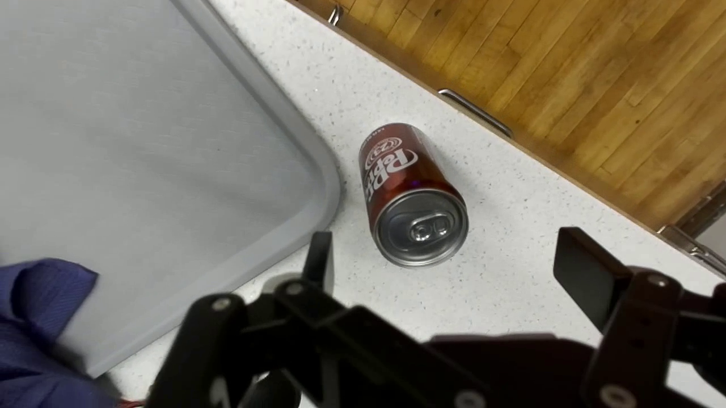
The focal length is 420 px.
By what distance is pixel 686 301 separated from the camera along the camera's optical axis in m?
0.114

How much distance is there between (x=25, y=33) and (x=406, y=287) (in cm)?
34.0

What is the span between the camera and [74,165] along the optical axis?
308mm

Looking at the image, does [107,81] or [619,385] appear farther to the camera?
[107,81]

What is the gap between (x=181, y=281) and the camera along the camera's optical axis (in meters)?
0.370

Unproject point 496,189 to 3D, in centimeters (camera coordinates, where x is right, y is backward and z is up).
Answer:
(10.8, -34.3, 1.2)

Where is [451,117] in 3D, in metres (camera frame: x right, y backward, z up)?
(0.065, -0.315, 0.066)

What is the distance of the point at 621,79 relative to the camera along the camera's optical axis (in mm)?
1105

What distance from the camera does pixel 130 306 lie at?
379 millimetres

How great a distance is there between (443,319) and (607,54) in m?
0.987

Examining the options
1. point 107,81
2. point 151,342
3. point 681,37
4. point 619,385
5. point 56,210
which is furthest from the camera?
point 681,37

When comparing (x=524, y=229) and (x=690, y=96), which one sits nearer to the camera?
(x=524, y=229)

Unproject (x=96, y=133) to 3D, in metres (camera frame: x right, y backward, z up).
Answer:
(-0.193, -0.298, 0.051)

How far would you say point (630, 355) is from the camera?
0.082m

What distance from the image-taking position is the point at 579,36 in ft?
3.429

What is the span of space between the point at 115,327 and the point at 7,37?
25.6cm

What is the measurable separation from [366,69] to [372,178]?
0.084 m

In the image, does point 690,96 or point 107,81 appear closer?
point 107,81

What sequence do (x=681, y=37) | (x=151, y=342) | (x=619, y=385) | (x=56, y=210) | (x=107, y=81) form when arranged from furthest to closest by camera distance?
1. (x=681, y=37)
2. (x=151, y=342)
3. (x=56, y=210)
4. (x=107, y=81)
5. (x=619, y=385)

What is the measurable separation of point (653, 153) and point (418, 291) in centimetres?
117.0

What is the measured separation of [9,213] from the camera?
1.059ft

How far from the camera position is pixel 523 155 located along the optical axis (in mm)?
331

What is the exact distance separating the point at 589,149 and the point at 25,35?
127.6 centimetres
